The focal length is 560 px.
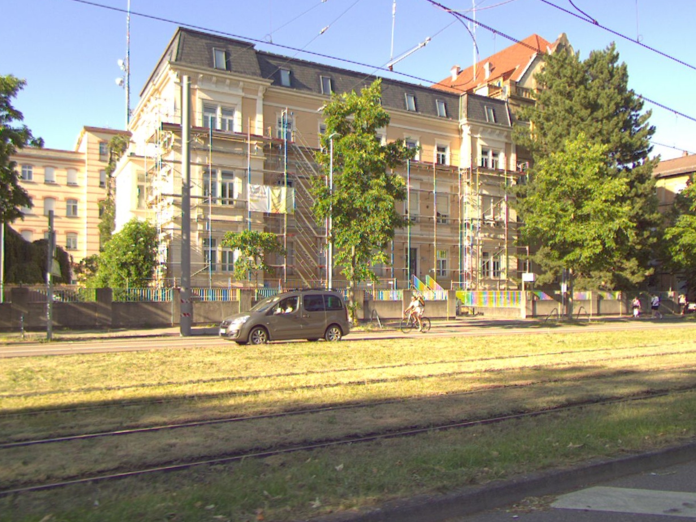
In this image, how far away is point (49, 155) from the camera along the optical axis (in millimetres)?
68294

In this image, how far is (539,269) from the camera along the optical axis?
52091mm

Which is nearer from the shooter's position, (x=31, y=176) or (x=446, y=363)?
(x=446, y=363)

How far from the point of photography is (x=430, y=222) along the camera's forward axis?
46.3 meters

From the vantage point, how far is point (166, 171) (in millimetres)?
35716

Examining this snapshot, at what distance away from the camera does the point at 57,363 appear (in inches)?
445

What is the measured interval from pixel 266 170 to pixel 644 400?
3179cm

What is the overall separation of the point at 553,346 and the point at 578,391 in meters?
7.78

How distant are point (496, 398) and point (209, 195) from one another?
2967 centimetres

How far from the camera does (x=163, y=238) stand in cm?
3693

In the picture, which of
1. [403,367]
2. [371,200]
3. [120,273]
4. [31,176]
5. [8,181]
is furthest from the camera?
[31,176]

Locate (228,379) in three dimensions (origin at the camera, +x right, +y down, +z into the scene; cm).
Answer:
(-205, 195, 939)

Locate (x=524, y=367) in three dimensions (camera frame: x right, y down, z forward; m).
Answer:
(3.49, 2.03, 11.20)

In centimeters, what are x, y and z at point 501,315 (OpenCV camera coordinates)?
(1055, 361, 3899)

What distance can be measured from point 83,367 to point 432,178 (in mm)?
38531

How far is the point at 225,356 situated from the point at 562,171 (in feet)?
87.5

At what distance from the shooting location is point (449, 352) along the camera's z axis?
14529mm

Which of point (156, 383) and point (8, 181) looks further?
point (8, 181)

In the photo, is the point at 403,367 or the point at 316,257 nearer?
the point at 403,367

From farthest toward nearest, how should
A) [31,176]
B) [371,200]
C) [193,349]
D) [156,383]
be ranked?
[31,176] → [371,200] → [193,349] → [156,383]

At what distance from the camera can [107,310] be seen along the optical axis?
2479cm

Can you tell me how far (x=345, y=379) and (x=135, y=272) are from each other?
26.0 m

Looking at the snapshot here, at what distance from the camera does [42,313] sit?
2341 centimetres
